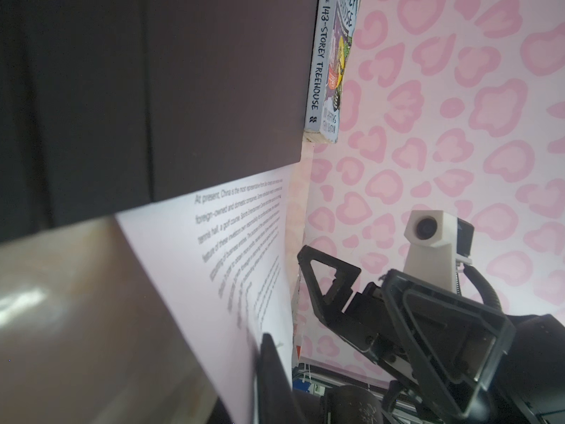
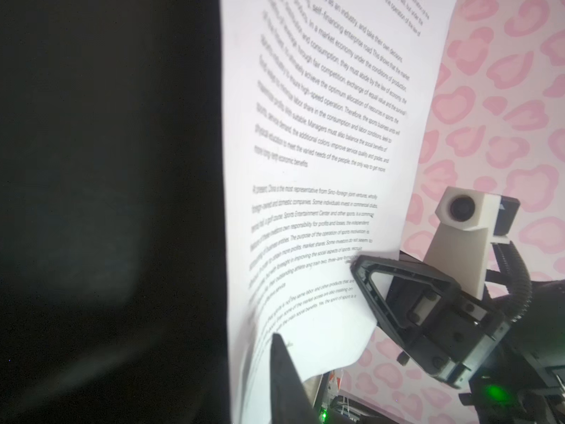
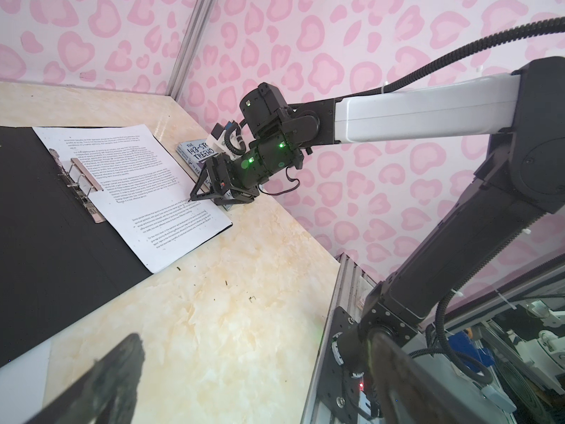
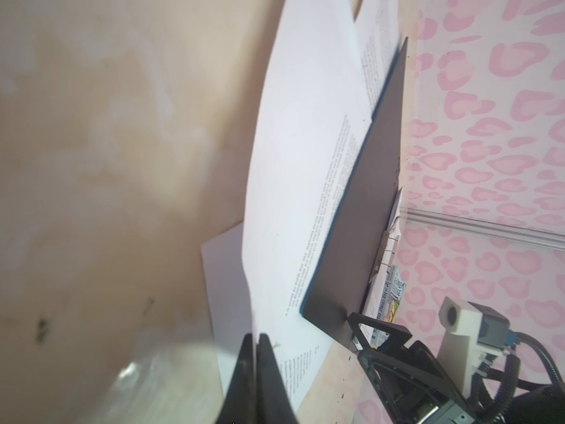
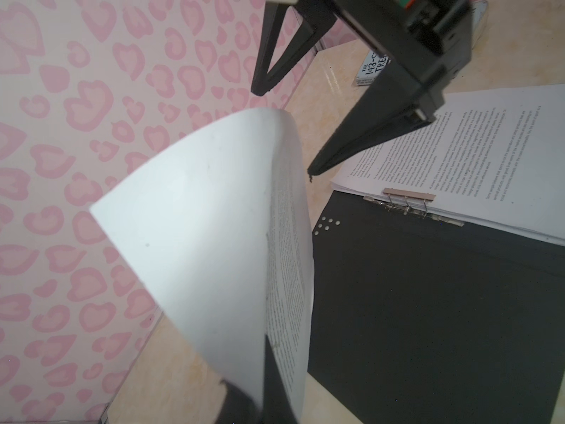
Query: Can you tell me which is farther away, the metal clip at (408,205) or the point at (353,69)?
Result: The point at (353,69)
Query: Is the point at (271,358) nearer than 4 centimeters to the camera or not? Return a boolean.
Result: False
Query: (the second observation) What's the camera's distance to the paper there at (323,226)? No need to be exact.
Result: ~15 centimeters
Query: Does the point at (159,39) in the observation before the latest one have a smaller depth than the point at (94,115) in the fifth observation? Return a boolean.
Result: True
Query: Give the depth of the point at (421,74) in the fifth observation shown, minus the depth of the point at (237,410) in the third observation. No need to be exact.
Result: -17 centimeters
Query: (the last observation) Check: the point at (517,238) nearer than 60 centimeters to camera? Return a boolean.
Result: True
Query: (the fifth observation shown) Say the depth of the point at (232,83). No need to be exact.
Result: ~63 centimeters
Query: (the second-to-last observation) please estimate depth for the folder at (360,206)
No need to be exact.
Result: ~27 centimeters
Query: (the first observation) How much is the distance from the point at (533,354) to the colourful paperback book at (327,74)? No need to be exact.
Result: ~29 centimeters
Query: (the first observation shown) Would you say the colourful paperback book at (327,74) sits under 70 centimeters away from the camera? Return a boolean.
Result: True
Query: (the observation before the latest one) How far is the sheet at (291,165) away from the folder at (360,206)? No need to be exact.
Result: ~16 centimeters
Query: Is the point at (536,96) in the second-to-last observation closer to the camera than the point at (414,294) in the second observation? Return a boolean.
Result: False
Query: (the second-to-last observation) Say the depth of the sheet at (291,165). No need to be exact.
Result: ~13 centimeters
